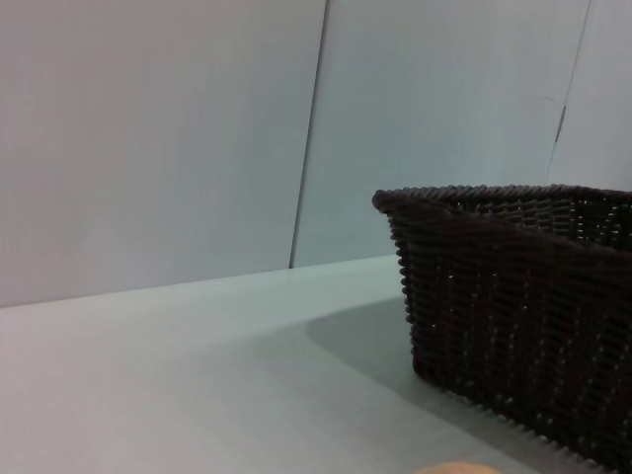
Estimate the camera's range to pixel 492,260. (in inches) 14.5 inches from the camera.
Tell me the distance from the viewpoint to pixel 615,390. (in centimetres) Close to 34.2 centimetres.
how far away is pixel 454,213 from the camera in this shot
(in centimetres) Approximately 38.4 centimetres.
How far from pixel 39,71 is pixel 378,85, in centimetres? Approximately 31.6 centimetres.
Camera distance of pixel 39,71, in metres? 0.414 metres from the camera.
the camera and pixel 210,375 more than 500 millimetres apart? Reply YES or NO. NO
